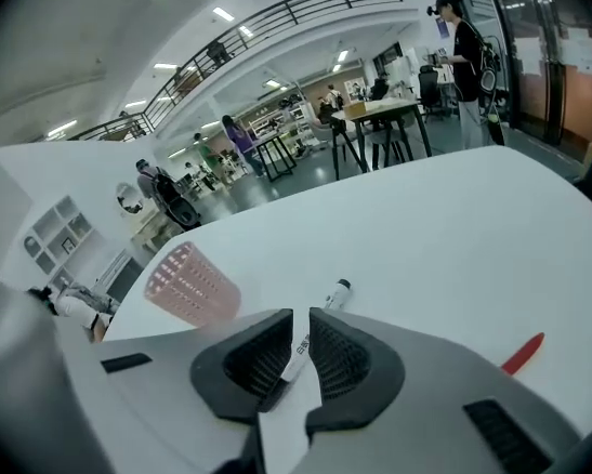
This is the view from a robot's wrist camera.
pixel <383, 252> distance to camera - 18 cm
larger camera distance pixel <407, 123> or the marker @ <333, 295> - Pixel <407, 123>
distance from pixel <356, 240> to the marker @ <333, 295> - 9 cm
